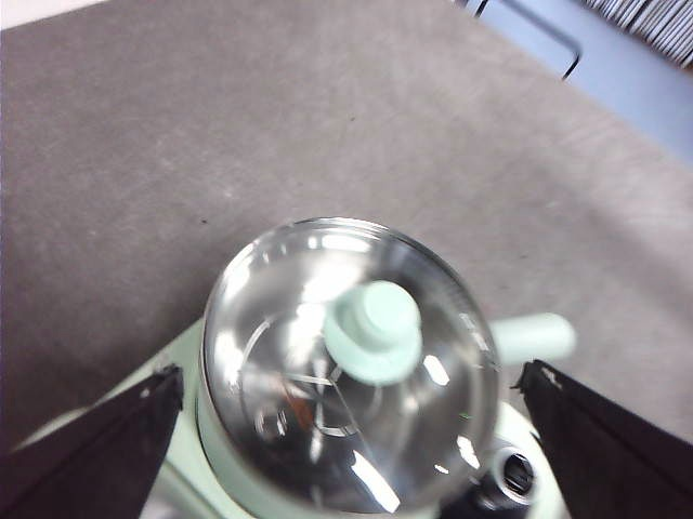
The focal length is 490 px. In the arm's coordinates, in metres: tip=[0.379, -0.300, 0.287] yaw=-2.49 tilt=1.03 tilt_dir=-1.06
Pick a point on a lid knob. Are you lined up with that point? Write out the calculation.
Lid knob: at (371, 329)
Going straight down, the gripper lands at: (297, 491)
Error right in the image ≈ 0.023 m
Error up in the image ≈ 0.057 m
Image right, in the arm's axes = (cos(yaw), sin(yaw)) = (cos(-2.49), sin(-2.49)) = (-0.795, -0.606)
Image up, in the arm's axes = (-sin(yaw), cos(yaw)) = (0.606, -0.795)
Move = error right × image right + error up × image up = 0.023 × (-0.795, -0.606) + 0.057 × (0.606, -0.795) = (0.016, -0.059) m
Goal = tip + move = (0.379, -0.300) + (0.016, -0.059) = (0.395, -0.359) m
Distance to move = √(0.016² + (-0.059)²) = 0.061 m
Lined up (within 0.02 m)? 0.061 ≥ 0.02, so no
